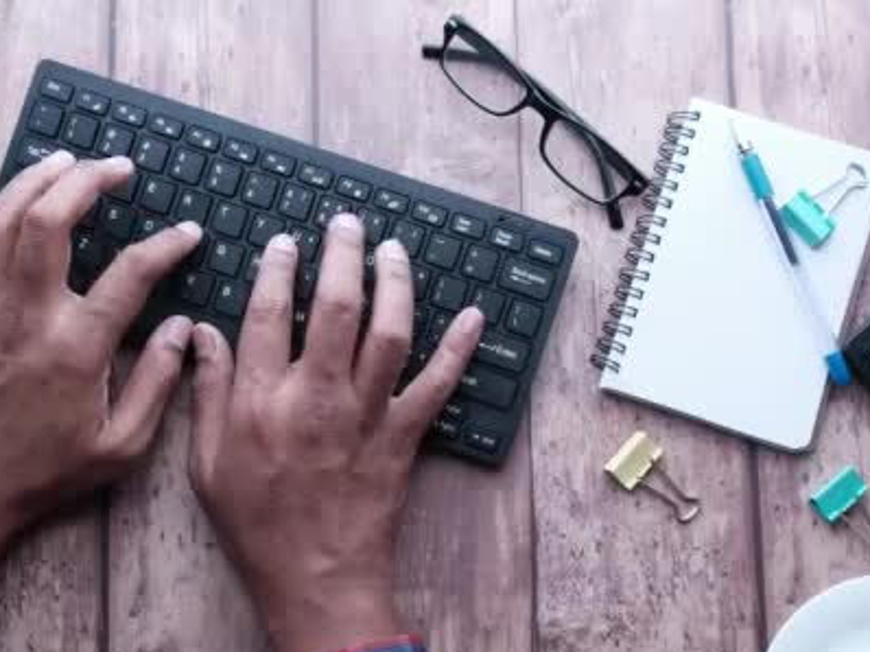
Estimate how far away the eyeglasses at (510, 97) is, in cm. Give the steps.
Edge pixels: (443, 24), (640, 196)
Physical size across the view ≈ 17.8 cm
Apparent size = √((640 - 443)² + (196 - 24)²) = 262 px
Focal length ≈ 1290 px
Depth = focal length · physical size / apparent size = 1290 · 17.8 / 262 = 87.6 cm
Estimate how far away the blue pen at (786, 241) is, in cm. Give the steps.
Edge pixels: (733, 123), (841, 386)
Physical size across the view ≈ 18.8 cm
Apparent size = √((841 - 733)² + (386 - 123)²) = 284 px
Depth = focal length · physical size / apparent size = 1290 · 18.8 / 284 = 85.4 cm
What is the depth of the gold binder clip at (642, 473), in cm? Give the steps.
Edge pixels: (620, 445), (697, 516)
Physical size across the view ≈ 6.8 cm
Apparent size = √((697 - 620)² + (516 - 445)²) = 105 px
Depth = focal length · physical size / apparent size = 1290 · 6.8 / 105 = 83.5 cm
